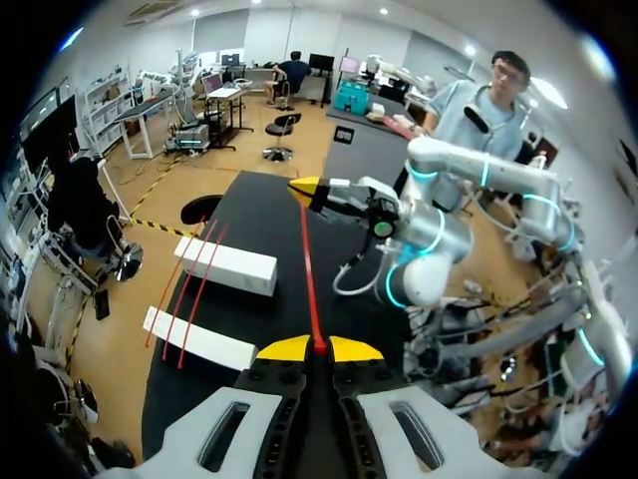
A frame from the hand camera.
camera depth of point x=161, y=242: 1.392 m
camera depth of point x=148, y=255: 1.296 m
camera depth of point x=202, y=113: 2.249 m
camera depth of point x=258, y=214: 0.724 m
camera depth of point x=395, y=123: 1.580 m
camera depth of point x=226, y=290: 0.542 m
